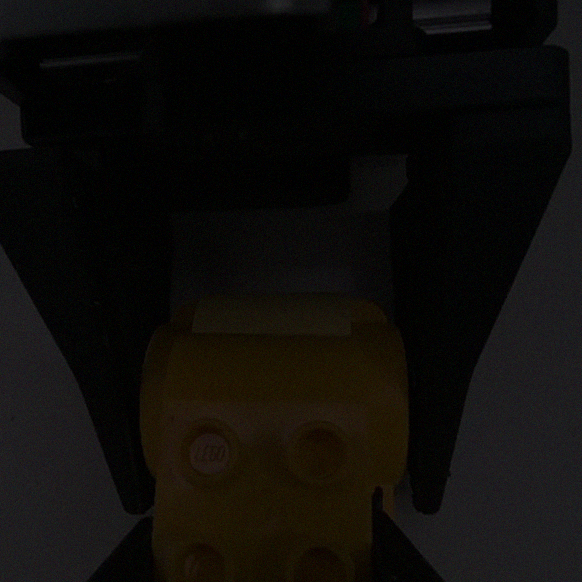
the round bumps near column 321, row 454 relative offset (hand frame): 0.9 cm right / 1.9 cm up / 0.0 cm forward
